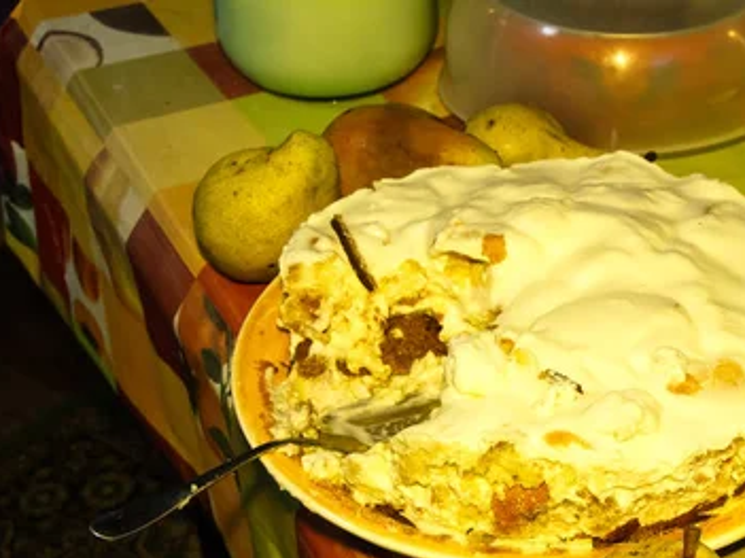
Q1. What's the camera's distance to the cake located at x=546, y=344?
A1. about 776mm

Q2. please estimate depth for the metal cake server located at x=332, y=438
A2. about 791mm

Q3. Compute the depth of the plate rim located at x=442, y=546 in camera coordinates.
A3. about 761mm

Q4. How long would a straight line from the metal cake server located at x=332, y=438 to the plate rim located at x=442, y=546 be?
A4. about 70mm

